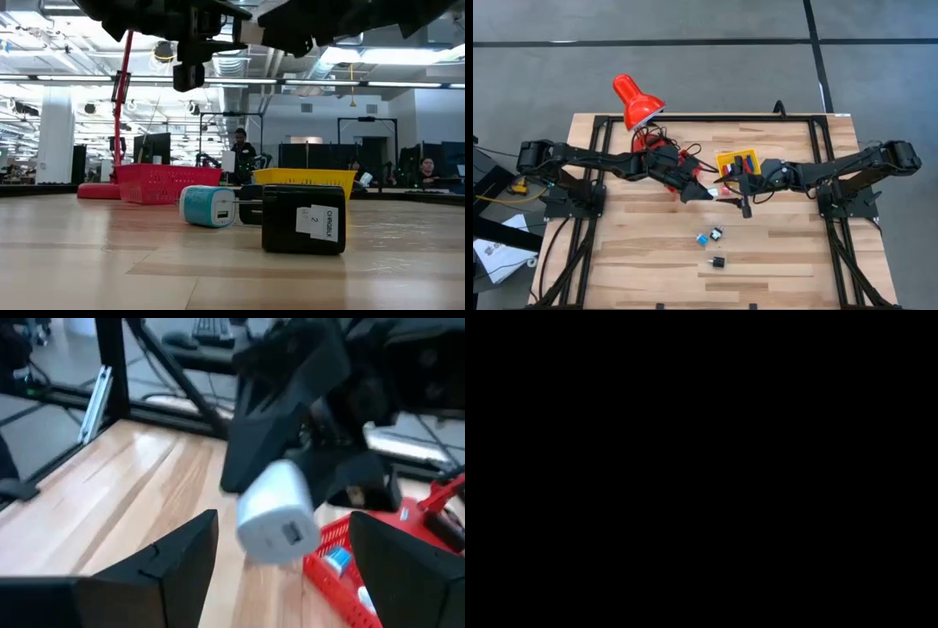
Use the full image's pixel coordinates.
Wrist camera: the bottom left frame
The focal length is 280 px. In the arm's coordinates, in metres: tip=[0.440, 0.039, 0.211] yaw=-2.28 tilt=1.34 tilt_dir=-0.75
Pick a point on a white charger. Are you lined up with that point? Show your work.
White charger: at (276, 518)
Where the gripper would land if lowered vertically: (285, 521)
Error right in the image ≈ -0.006 m
Error up in the image ≈ -0.009 m
Image right, in the arm's axes = (cos(yaw), sin(yaw)) = (cos(-2.28), sin(-2.28)) = (-0.651, -0.759)
Image up, in the arm's axes = (-sin(yaw), cos(yaw)) = (0.759, -0.651)
Move = error right × image right + error up × image up = -0.006 × (-0.651, -0.759) + (-0.009) × (0.759, -0.651) = (-0.003, 0.010) m
New position = tip + move = (0.440, 0.039) + (-0.003, 0.010) = (0.437, 0.049) m
Length of the move = √((-0.003)² + 0.010²) = 0.010 m
Lined up (within 0.02 m)? 0.010 < 0.02, so yes
